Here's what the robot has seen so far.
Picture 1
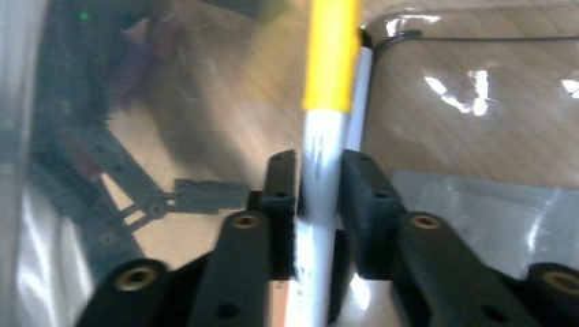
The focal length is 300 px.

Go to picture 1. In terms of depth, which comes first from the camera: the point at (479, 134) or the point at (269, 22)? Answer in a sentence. The closer one is the point at (479, 134).
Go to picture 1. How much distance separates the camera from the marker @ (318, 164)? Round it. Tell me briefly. Roughly 0.09 meters from the viewpoint.
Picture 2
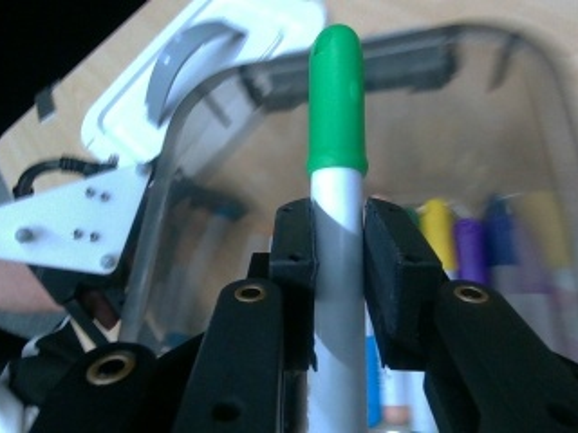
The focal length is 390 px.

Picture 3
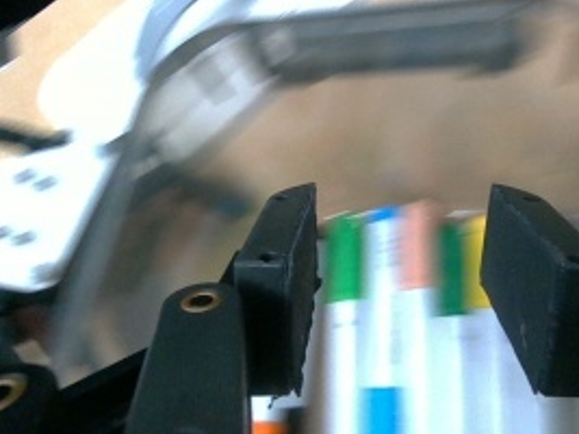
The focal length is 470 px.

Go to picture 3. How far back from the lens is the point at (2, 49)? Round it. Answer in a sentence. Its depth is about 0.45 meters.
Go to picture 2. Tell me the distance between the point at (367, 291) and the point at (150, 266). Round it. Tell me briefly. 0.10 meters
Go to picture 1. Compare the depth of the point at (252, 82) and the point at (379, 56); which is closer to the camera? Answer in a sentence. The closer one is the point at (379, 56).
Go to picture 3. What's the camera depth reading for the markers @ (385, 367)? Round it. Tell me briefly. Roughly 0.21 meters.
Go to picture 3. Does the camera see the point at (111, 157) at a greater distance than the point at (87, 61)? nope
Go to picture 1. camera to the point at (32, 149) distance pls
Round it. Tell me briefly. Depth: 0.11 meters.
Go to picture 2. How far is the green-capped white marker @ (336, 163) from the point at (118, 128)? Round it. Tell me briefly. Somewhere around 0.35 meters.
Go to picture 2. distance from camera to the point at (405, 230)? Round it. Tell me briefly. 0.09 meters, roughly.
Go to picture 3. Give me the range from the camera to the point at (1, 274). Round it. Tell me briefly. About 0.17 meters from the camera.
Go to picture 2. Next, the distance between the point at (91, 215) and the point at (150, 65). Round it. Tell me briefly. 0.28 meters
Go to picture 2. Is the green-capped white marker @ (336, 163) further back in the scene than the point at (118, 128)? nope
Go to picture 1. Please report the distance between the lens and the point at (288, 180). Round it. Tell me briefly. Looks like 0.08 meters.
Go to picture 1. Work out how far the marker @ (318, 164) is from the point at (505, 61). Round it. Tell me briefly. About 0.10 meters, straight-line.
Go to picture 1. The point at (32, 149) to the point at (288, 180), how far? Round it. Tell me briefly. 0.10 meters
